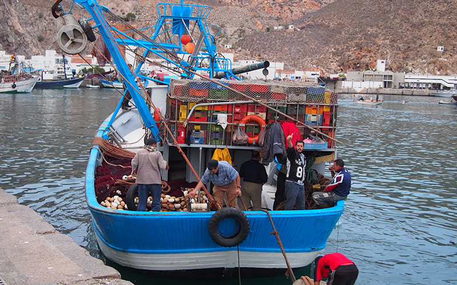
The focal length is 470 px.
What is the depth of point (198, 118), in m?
8.797
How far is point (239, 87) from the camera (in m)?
8.883
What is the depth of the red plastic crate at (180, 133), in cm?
876.6
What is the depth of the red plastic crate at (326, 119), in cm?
910.9
